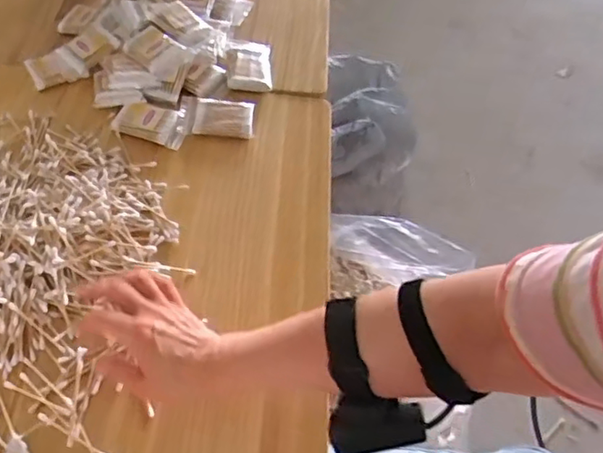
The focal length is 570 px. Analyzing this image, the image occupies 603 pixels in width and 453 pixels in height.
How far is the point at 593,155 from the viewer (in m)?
1.63

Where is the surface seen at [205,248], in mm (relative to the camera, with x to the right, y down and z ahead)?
(-112, 24, 650)

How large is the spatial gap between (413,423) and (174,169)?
1.326ft

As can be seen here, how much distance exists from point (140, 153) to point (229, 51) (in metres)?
0.22

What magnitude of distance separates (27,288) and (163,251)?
0.15 meters

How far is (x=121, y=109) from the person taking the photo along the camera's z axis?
2.386 ft

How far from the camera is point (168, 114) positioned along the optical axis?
75.5 cm

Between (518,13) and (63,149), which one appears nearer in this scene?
(63,149)

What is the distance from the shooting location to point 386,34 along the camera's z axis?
187.2 cm

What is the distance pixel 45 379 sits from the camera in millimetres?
532

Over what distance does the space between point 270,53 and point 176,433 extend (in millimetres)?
561

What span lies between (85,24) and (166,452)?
24.71 inches

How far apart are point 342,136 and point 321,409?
814 millimetres

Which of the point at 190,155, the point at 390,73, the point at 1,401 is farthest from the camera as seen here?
the point at 390,73

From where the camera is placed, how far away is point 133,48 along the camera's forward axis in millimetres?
780

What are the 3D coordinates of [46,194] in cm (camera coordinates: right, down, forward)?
(-30.1, -3.7, 63.4)

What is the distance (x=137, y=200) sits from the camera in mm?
666

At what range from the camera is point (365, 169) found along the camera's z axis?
54.99 inches

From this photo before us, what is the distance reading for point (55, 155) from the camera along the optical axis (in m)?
0.67

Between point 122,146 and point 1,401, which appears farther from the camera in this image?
point 122,146

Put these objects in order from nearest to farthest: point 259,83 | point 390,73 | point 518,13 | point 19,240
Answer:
point 19,240 → point 259,83 → point 390,73 → point 518,13

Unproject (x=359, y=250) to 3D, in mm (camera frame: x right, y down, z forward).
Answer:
(103, 43, 1164)

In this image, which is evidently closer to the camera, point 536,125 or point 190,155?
point 190,155
